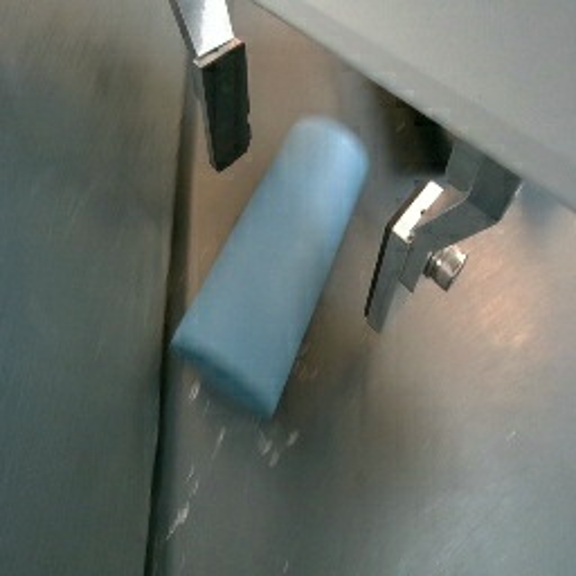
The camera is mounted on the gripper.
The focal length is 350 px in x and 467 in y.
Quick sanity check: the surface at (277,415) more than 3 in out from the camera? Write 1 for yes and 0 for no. 1
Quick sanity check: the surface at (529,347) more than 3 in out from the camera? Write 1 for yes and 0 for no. 1
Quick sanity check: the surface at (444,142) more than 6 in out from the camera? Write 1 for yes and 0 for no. 1
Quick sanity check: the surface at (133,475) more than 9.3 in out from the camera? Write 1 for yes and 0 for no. 0
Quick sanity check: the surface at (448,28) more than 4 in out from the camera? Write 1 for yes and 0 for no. 0
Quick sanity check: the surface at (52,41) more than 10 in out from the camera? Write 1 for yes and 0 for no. 0
